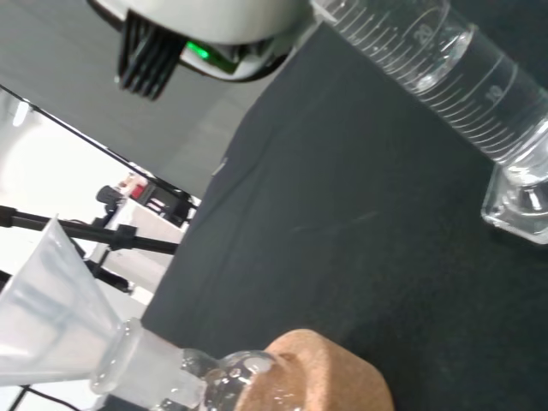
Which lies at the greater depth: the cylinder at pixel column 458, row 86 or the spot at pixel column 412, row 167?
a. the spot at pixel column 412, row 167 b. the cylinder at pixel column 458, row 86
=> a
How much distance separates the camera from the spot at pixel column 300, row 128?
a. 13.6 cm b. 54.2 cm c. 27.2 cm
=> b
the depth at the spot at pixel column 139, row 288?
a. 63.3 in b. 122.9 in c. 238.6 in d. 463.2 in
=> b
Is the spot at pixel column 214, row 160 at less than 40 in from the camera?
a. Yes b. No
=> b
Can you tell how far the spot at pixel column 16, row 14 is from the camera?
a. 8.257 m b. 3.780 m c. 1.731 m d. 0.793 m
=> c
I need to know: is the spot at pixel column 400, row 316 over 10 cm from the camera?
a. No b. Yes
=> b
